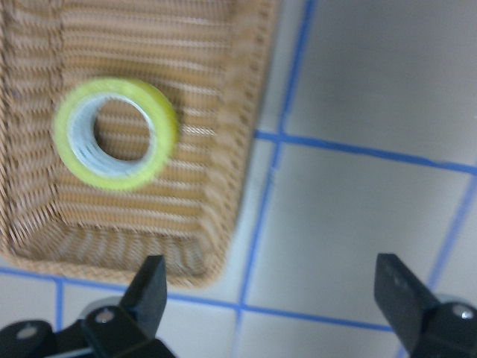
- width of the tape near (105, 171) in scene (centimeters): 12.2
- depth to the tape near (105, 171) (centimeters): 36.7
